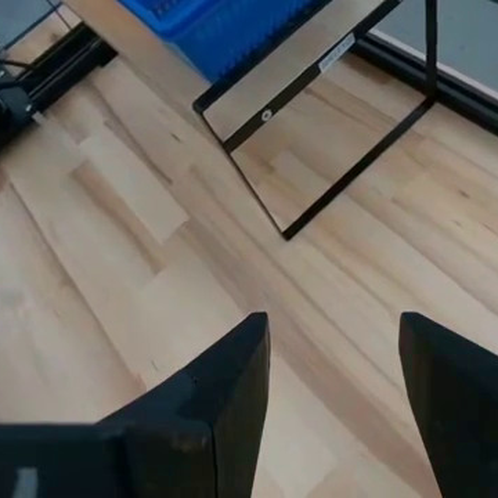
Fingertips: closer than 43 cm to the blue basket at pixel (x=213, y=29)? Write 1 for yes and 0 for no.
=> 1
